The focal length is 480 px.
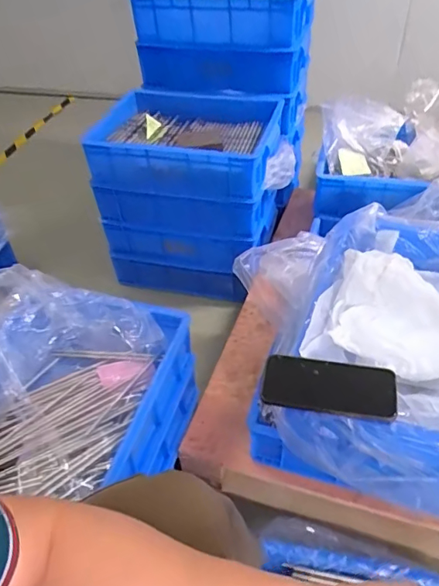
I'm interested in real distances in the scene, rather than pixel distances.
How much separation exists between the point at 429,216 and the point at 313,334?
498 mm

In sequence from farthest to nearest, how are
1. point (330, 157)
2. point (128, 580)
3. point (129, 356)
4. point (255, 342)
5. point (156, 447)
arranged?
point (330, 157), point (255, 342), point (129, 356), point (156, 447), point (128, 580)

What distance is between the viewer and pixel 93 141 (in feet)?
3.577

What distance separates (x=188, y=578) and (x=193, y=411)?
60.1 cm

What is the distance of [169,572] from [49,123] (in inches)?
81.95

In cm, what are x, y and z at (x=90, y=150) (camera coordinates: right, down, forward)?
(-28.0, -30.7, 106.8)

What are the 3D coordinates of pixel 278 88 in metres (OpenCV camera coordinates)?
(0.138, -0.476, 1.153)

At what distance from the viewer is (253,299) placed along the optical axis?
107.4cm

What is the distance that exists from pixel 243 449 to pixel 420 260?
17.35 inches

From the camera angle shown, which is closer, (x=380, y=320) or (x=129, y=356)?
(x=380, y=320)

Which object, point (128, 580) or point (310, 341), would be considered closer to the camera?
point (128, 580)

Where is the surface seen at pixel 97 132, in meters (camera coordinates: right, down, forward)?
(-0.264, -0.344, 1.066)

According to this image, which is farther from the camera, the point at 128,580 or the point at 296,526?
the point at 296,526

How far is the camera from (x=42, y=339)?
76.3cm

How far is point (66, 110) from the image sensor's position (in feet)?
6.936

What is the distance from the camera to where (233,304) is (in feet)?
4.077

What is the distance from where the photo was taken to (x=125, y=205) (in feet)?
3.773

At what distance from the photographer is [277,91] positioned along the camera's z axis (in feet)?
3.796

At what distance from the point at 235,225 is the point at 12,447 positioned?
0.641 meters

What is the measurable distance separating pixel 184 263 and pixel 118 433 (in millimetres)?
590

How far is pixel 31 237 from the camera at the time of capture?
1554mm

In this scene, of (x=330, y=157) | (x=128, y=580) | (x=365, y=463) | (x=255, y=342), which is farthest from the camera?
(x=330, y=157)

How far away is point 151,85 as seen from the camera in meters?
1.219
